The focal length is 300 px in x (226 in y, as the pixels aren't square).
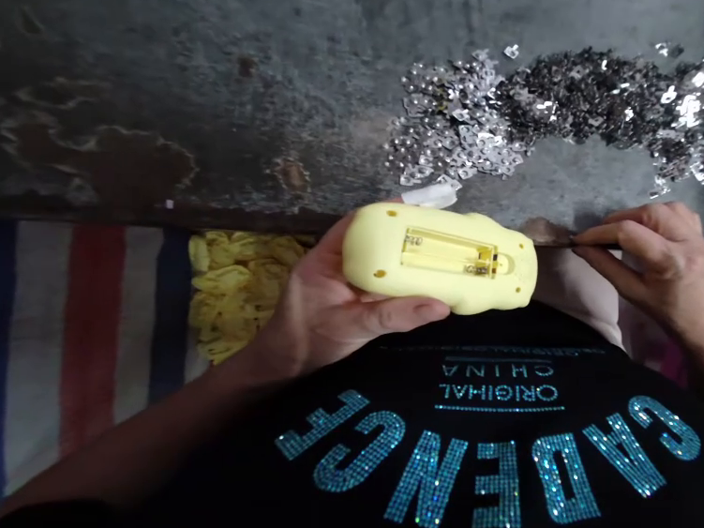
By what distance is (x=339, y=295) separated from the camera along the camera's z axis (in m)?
0.176

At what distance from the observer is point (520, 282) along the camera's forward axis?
15.9 centimetres

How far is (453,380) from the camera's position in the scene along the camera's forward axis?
0.513 feet

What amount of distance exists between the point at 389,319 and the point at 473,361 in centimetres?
6.8

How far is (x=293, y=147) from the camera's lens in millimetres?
247

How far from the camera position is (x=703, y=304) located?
0.117 meters

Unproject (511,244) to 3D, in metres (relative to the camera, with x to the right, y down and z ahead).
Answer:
(0.087, -0.016, 0.162)

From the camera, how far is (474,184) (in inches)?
8.19

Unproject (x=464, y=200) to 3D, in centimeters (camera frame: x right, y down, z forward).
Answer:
(7.4, -6.1, 21.1)

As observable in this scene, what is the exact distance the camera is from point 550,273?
0.280 meters

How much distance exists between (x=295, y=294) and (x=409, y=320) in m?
0.064

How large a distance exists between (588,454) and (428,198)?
17.4 cm

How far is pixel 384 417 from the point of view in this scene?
148 mm

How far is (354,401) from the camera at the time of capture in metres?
0.162

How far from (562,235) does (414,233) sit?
12.9 centimetres

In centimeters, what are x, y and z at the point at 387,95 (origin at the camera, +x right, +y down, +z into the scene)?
(2.2, -15.5, 22.6)
